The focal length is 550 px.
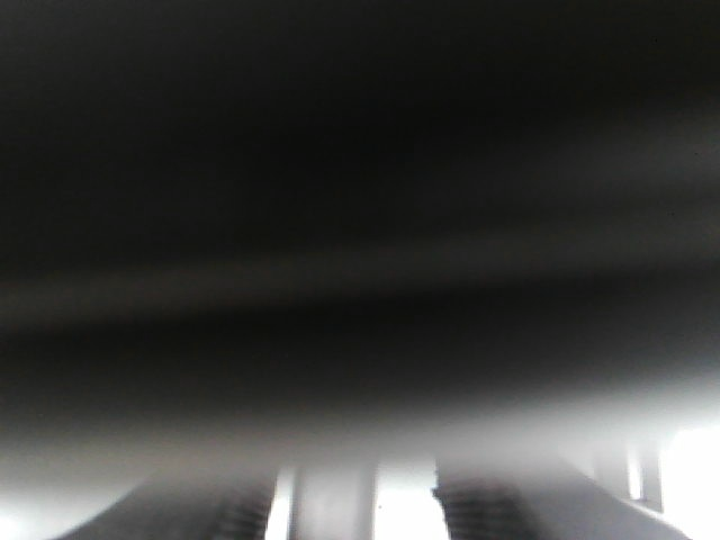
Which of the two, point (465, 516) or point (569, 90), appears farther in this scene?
point (465, 516)

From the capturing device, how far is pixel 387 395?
3.58 inches

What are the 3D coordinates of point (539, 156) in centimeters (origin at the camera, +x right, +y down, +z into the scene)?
(1.3, -0.8, 4.2)

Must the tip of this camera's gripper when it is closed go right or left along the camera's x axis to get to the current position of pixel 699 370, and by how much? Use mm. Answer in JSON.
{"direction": "right", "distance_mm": 42}

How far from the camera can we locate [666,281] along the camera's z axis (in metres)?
0.062

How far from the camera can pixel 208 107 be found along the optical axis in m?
0.050

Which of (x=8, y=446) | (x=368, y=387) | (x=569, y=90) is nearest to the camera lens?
(x=569, y=90)

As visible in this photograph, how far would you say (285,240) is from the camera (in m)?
0.046

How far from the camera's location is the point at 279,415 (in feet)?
0.295

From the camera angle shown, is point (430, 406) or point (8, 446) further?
point (430, 406)

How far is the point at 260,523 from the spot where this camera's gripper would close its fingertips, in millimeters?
34

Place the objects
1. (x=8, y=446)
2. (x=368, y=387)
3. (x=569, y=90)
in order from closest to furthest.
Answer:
(x=569, y=90)
(x=8, y=446)
(x=368, y=387)

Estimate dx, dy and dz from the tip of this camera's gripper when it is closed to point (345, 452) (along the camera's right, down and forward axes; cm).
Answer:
(-0.4, 0.5, -1.4)

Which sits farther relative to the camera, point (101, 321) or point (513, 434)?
point (513, 434)

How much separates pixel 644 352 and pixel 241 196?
50 mm

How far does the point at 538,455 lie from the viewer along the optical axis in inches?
3.18

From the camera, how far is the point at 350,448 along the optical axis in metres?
0.102

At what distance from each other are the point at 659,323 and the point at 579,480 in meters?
0.027

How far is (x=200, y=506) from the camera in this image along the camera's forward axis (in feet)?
0.227

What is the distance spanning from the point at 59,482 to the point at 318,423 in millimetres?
39

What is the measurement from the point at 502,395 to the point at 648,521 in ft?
0.070

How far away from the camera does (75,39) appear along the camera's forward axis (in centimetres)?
4.3

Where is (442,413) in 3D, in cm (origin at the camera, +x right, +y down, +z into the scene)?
(1.3, 2.6, 9.1)

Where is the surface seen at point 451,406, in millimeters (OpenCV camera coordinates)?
(15, 26, 97)

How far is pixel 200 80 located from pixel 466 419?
0.229 feet
